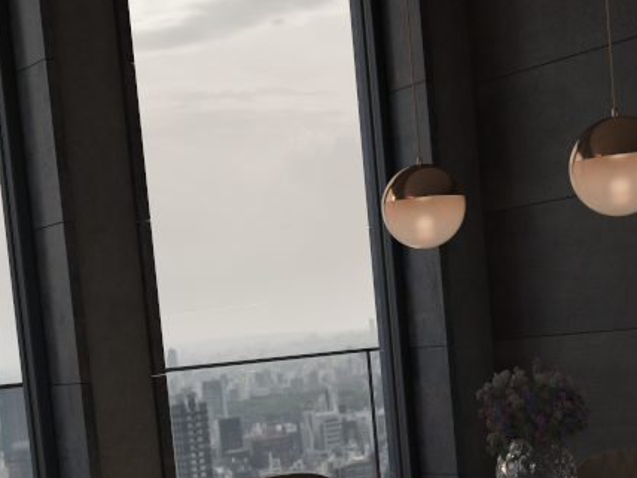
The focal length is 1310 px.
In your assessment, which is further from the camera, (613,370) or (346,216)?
(346,216)

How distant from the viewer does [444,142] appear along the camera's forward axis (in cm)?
627

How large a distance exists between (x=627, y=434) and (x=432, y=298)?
1098mm

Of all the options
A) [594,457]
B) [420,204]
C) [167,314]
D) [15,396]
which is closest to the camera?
[420,204]

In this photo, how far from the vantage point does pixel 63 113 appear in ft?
16.5

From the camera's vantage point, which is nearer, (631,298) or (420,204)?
(420,204)

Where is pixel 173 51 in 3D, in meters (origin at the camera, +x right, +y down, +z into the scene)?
(-0.61, -0.77, 5.71)

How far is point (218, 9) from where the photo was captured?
19.3 feet

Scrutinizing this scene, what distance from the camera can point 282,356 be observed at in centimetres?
587

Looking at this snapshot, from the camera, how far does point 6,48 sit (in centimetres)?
519

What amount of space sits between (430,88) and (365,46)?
40cm

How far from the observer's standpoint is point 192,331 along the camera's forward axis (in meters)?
5.60

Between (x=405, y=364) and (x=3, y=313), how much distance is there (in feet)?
6.73

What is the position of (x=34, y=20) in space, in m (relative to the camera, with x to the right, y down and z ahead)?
(-1.05, -0.79, 5.04)

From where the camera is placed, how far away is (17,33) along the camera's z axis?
5160 millimetres

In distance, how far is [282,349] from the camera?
5.88m

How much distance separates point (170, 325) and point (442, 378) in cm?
137

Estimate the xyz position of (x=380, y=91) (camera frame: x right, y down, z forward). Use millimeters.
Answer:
(286, -672, 6360)

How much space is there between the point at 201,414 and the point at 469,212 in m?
1.66

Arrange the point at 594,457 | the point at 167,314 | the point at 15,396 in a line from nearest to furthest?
the point at 594,457
the point at 15,396
the point at 167,314

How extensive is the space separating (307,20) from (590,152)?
10.2ft

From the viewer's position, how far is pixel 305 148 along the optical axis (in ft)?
20.0

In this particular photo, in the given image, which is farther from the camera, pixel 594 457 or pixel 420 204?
pixel 594 457
